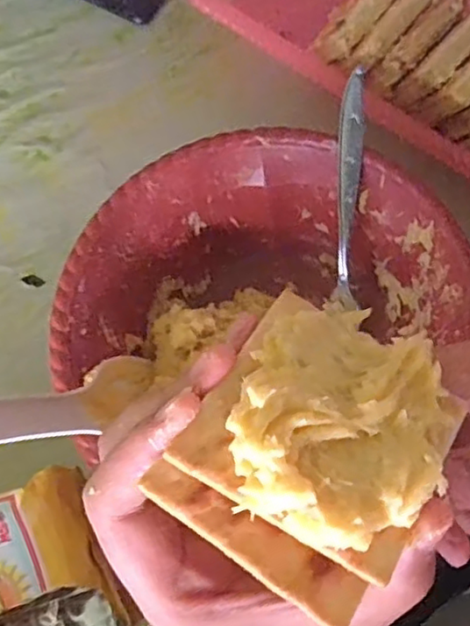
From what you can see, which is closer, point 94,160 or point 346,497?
point 346,497

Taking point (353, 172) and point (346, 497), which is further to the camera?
point (353, 172)

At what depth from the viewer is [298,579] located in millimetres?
145

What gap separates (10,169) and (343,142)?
0.229m

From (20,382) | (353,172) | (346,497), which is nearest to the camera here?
(346,497)

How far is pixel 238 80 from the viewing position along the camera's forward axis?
1.448ft

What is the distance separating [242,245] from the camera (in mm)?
395

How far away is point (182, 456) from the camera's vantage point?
5.77 inches

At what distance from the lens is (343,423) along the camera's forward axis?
5.71 inches

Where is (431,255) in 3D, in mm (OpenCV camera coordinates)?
(107, -31, 324)

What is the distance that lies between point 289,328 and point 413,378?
1.38 inches

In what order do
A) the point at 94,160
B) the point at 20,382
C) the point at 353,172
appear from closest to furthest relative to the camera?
the point at 353,172 < the point at 20,382 < the point at 94,160

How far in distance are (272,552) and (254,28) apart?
1.152ft

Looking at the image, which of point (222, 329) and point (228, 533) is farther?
point (222, 329)

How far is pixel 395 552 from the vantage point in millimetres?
141

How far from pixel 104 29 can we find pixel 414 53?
22.4 cm

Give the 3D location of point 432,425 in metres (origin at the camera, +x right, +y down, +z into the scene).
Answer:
(0.052, 0.030, 0.154)

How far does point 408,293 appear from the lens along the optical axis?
35.3 cm

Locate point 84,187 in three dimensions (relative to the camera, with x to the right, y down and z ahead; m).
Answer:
(-0.094, -0.079, 0.434)

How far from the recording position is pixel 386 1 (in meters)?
0.370

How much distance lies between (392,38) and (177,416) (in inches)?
11.89

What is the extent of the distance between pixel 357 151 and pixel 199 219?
9.9 cm

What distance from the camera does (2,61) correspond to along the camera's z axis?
471mm
